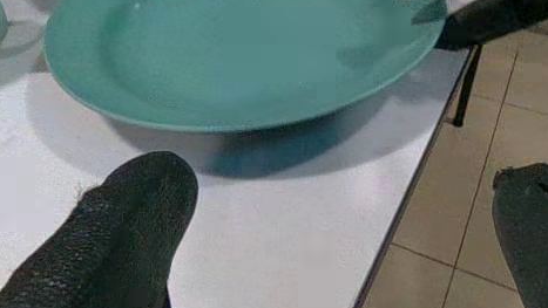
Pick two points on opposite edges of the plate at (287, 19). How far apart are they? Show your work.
Actual size ≈ 20.8 cm
Edge pixels: (44, 50), (444, 0)
Size in the image = √((444 − 44)² + (50 − 0)²) = 403 px
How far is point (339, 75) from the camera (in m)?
0.26
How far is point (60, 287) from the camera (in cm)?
6.1
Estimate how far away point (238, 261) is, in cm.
18.9
